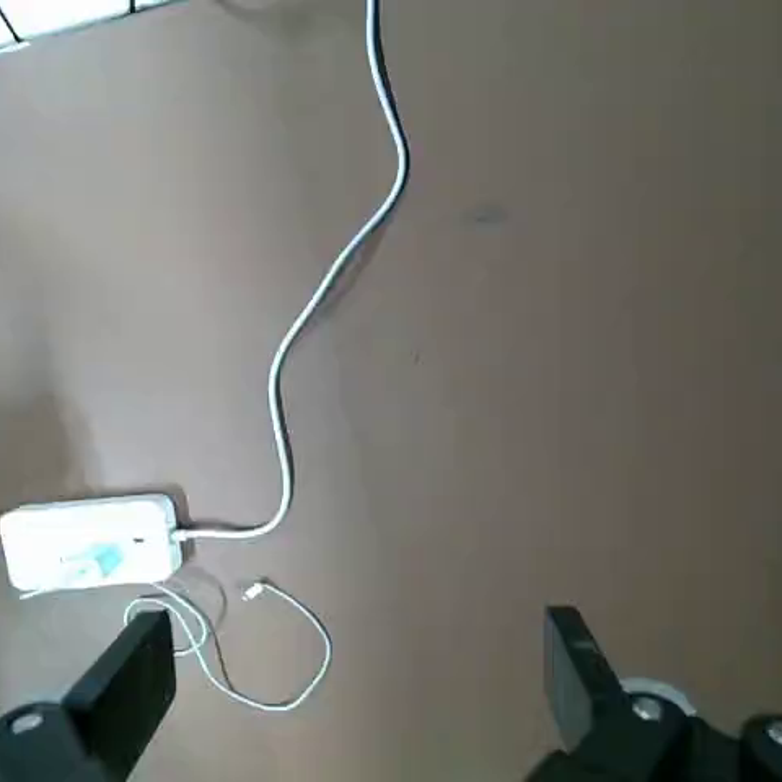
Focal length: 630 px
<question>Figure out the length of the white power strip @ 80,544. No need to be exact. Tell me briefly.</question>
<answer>0.19 m or so.</answer>
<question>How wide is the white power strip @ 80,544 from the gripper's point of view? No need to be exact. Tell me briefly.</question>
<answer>Around 0.09 m, I'd say.</answer>
